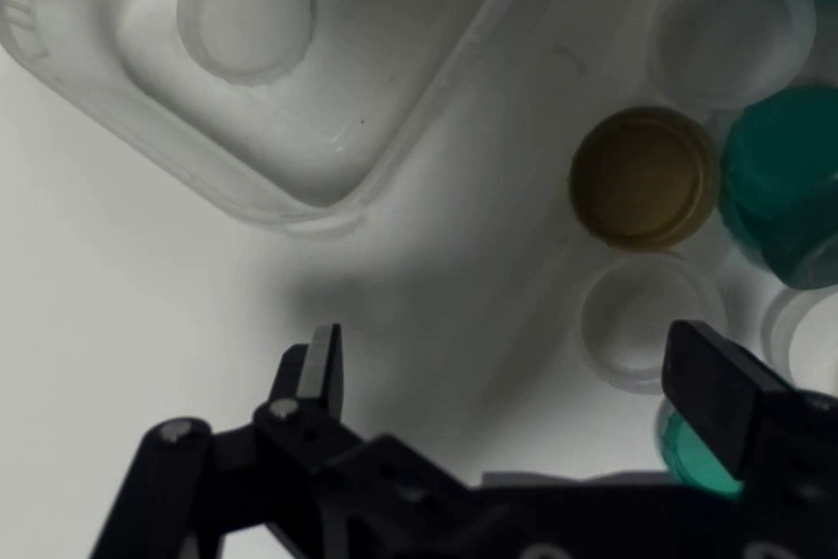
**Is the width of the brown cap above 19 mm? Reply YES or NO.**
YES

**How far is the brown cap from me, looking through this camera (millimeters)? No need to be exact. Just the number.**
169

